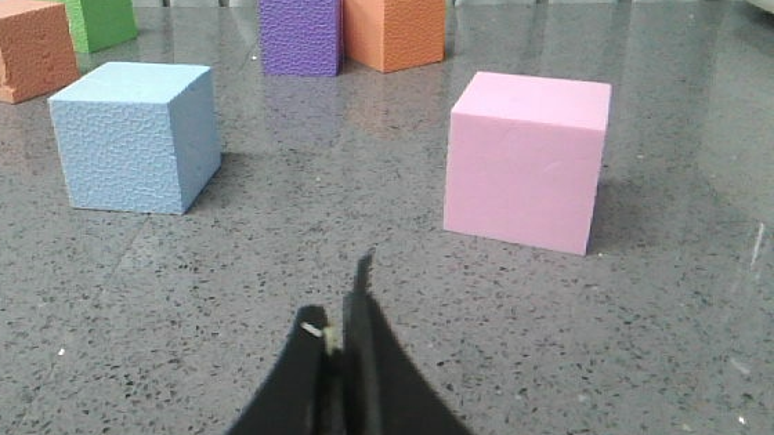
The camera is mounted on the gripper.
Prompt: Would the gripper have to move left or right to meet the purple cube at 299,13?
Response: To grasp the purple cube at 299,13, the jaws have to slide left.

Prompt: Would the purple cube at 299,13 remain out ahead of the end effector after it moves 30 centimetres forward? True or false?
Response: True

